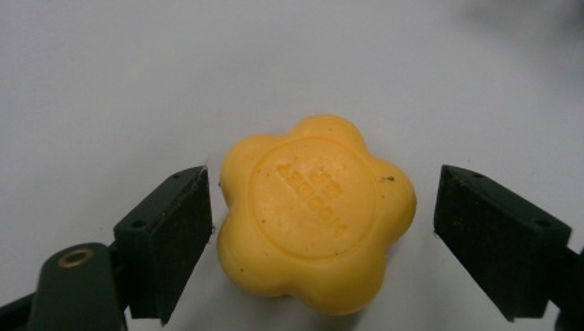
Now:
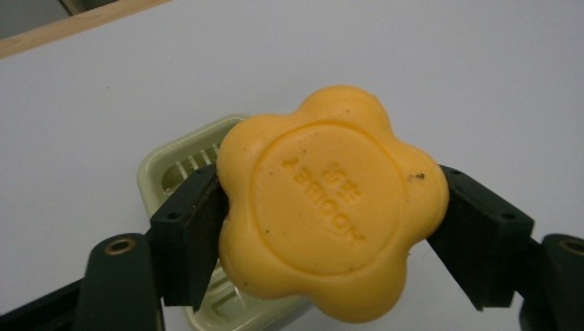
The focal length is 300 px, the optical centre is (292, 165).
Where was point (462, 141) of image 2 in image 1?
[99, 170]
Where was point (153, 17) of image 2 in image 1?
out of view
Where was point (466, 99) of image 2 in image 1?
[122, 93]
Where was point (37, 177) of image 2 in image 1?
out of view
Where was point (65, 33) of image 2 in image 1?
out of view
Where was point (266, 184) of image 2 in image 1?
moved
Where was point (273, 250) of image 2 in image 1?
moved
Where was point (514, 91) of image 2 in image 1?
[200, 63]
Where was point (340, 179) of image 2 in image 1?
moved
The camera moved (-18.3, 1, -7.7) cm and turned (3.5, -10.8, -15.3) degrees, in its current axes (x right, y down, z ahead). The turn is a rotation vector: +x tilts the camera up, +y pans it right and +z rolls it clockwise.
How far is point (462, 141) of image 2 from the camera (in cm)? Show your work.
Same point in image 1: (99, 170)
Lens distortion: small
Without the rotation = (99, 170) rotated by (-3.5, 10.8, 15.3) degrees = (173, 148)
Disparity in x = 173 - 462 = -289 px
Pixels from centre = 173 - 292 = -119 px
Depth = (focal length * move right - pixels from centre * move ahead) / disparity = (300 * (-18.3) - (-119) * (-7.7)) / (-289) = (-5490 - 916.3) / (-289) = -6406.3 / (-289) = 22.2 cm
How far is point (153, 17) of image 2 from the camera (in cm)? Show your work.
Same point in image 1: out of view, so can't triangulate
Estimated depth ≈ 30.3 cm
